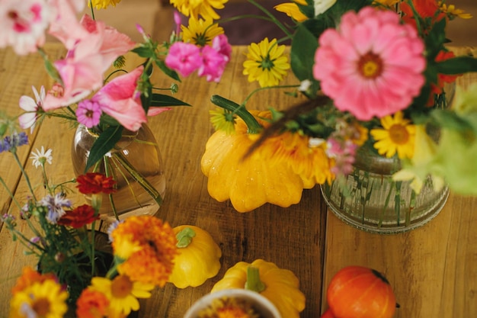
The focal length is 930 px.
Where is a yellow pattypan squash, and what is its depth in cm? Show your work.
Position in the image: (248, 171)
Endpoints: (206, 145), (298, 202)
Size in the image = √((298 - 206)² + (202 - 145)²) = 108 px
Physical size ≈ 11.3 cm
Depth = focal length × physical size / size in the image = 930 × 11.3 / 108 = 97.3 cm
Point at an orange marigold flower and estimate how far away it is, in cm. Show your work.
Position in the image: (148, 249)
Endpoints: (134, 216), (161, 286)
Size in the image = √((161 - 134)² + (286 - 216)²) = 75 px
Physical size ≈ 6.2 cm
Depth = focal length × physical size / size in the image = 930 × 6.2 / 75 = 76.9 cm
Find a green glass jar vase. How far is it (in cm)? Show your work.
Position in the image: (126, 171)
Endpoints: (82, 125), (158, 209)
Size in the image = √((158 - 82)² + (209 - 125)²) = 113 px
Physical size ≈ 11.6 cm
Depth = focal length × physical size / size in the image = 930 × 11.6 / 113 = 95.5 cm
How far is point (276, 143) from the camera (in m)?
0.825
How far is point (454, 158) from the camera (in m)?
0.736
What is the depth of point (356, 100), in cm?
71.6
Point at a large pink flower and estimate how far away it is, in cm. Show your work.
Position in the image: (370, 63)
Endpoints: (315, 54), (421, 72)
Size in the image = √((421 - 315)² + (72 - 54)²) = 108 px
Physical size ≈ 8.2 cm
Depth = focal length × physical size / size in the image = 930 × 8.2 / 108 = 70.6 cm
